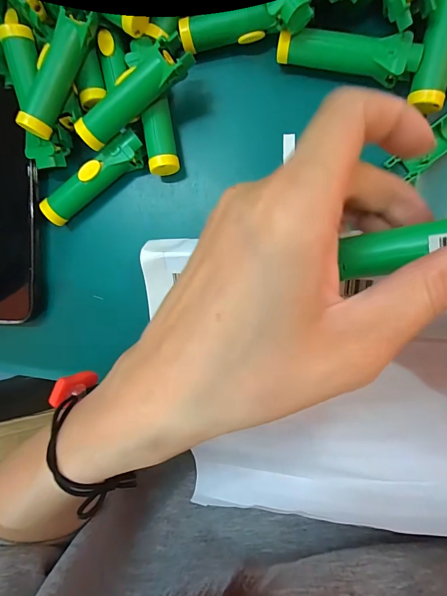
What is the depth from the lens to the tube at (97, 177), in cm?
23.6
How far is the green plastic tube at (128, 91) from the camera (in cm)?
21.2
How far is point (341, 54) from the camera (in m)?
0.201
